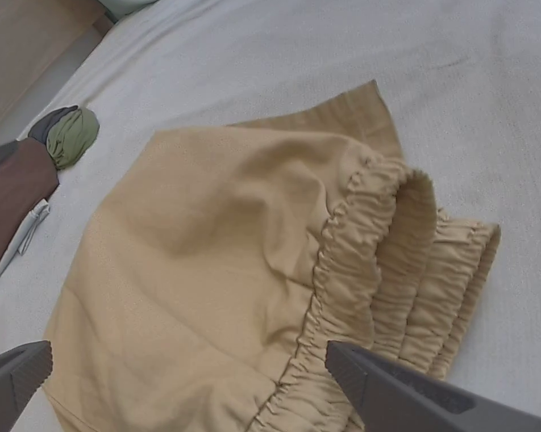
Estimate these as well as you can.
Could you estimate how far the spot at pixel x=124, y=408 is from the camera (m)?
0.116 meters

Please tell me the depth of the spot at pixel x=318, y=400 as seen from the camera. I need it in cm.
10.8 centimeters

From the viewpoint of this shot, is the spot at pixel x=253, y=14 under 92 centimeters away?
yes

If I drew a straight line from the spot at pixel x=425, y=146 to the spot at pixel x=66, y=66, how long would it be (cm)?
125.8 centimeters

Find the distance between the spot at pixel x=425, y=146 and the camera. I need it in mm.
172 millimeters

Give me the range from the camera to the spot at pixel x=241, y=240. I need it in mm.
167 millimeters

